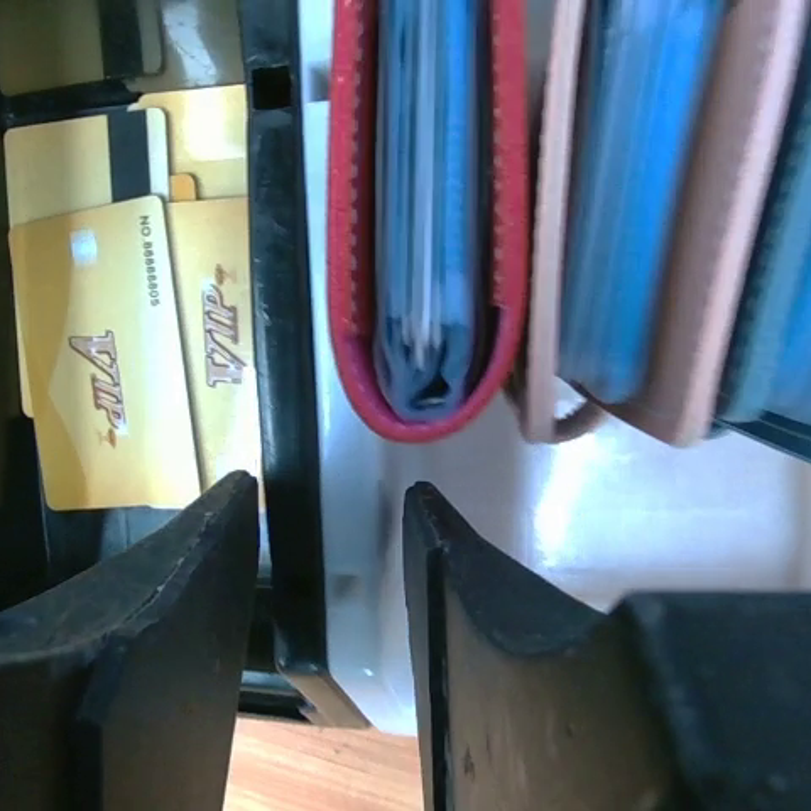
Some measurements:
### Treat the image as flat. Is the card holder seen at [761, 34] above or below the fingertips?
The card holder seen at [761, 34] appears above the fingertips in the image.

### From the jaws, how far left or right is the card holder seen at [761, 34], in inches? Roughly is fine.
Just about 2 inches to the right.

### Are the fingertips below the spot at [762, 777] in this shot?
No.

